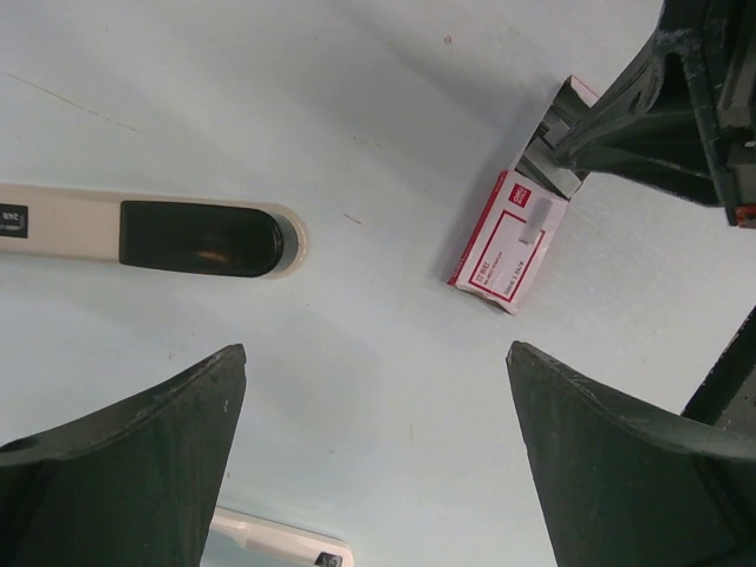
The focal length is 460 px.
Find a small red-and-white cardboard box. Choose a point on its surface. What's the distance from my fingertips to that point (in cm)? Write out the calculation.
Where the fingertips would meet: pixel (376, 342), depth: about 14.9 cm
Small red-and-white cardboard box: pixel (521, 217), depth: about 24.3 cm
Forward = object depth - fingertip depth = 24.3 - 14.9 = 9.4 cm
Right of the fingertips: about 7.5 cm
Down from the fingertips: about -5.4 cm
Distance = sqrt(forward^2 + right^2 + down^2) = sqrt(9.4^2 + 7.5^2 + (-5.4)^2) = 13.2 cm
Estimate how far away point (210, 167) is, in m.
0.224
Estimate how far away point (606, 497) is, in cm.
8.4
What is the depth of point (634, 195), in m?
0.262
